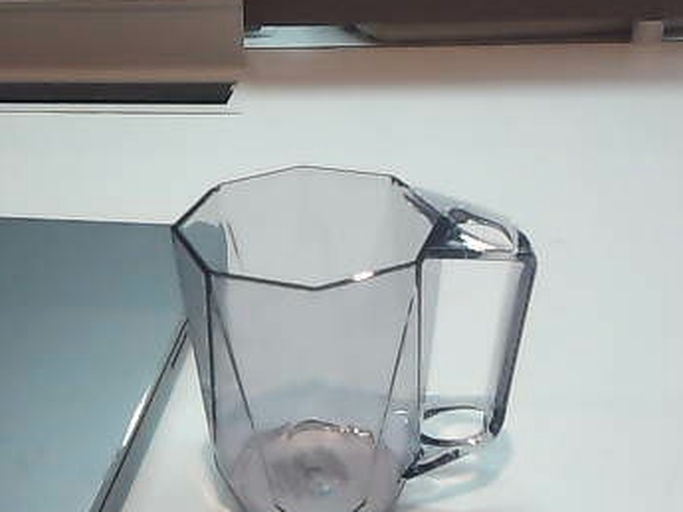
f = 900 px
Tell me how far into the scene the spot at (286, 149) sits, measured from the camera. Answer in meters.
0.583
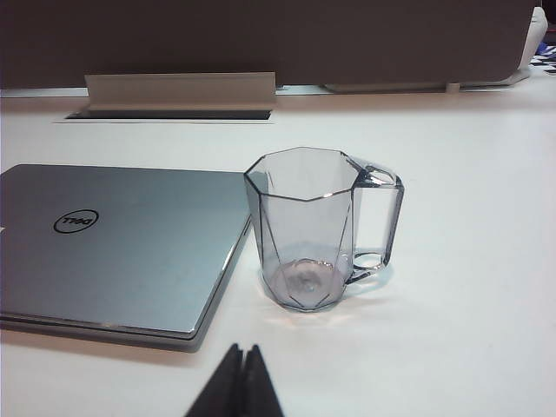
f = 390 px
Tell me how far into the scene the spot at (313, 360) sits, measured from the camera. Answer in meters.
0.260
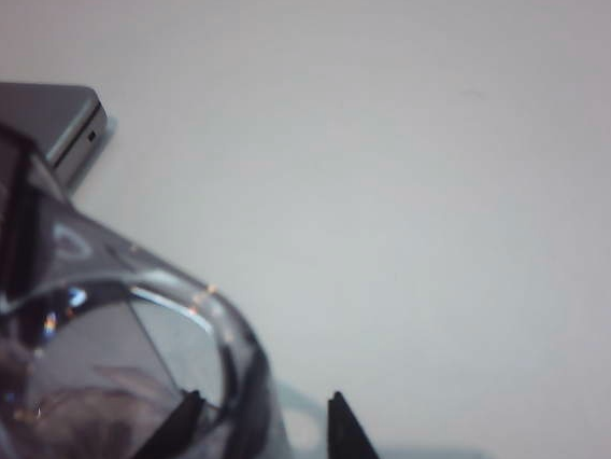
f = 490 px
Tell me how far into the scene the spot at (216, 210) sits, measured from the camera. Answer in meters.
0.196
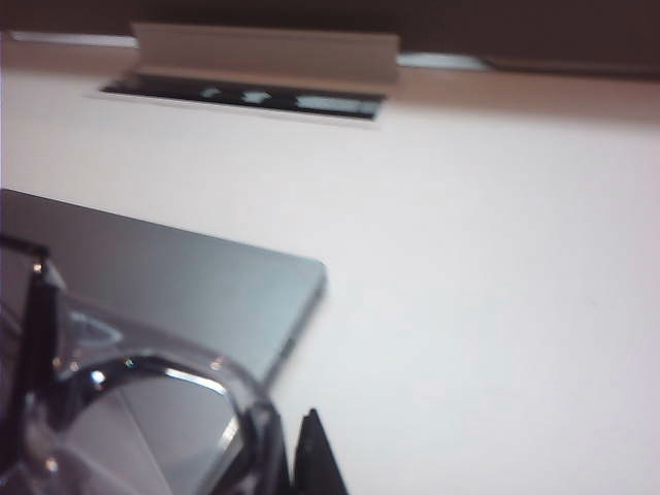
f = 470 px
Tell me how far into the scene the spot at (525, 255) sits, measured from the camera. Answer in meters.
0.334
